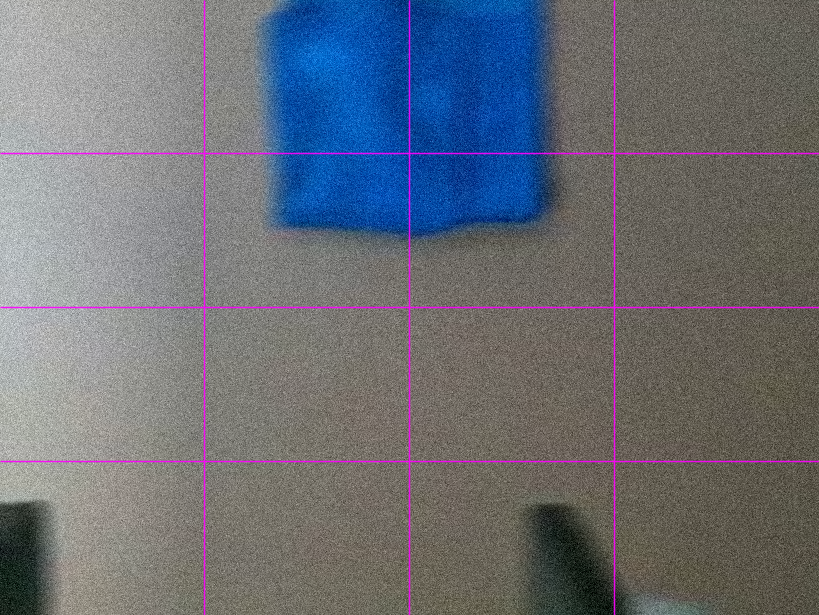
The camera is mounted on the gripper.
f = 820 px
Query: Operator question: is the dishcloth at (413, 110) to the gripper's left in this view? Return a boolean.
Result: False
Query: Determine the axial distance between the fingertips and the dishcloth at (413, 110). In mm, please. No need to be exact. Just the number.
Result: 362
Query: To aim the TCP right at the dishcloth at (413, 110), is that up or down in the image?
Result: up
